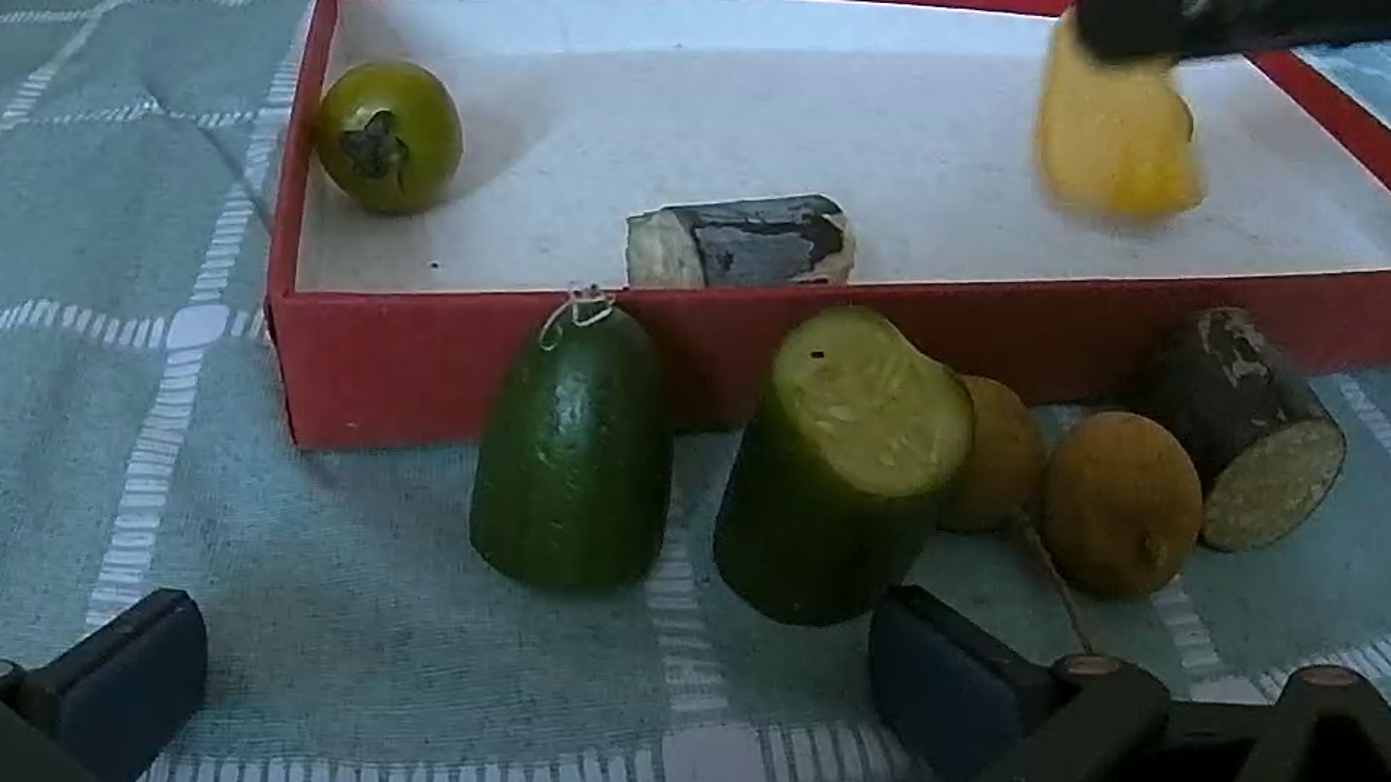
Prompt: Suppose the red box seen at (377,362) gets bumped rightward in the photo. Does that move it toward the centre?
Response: yes

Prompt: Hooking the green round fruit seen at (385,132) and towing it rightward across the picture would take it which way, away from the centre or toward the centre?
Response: toward the centre

